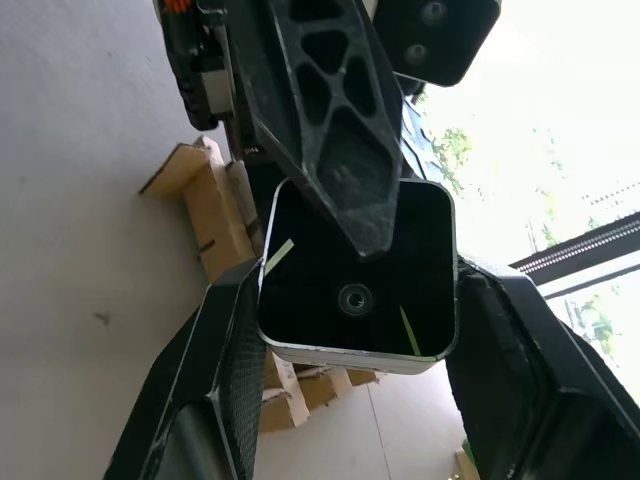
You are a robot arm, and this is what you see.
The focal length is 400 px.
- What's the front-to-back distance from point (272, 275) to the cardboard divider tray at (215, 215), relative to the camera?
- Roughly 146 mm.
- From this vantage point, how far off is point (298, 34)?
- Roughly 69 mm.
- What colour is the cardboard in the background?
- The cardboard is light brown.
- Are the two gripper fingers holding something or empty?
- Holding something
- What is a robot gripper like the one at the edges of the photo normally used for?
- It is normally used for grasping and moving objects.
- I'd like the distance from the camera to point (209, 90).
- Roughly 127 mm.
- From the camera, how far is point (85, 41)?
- Roughly 260 mm.
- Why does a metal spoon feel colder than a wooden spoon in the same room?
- Metal conducts heat away from your hand faster than wood does.
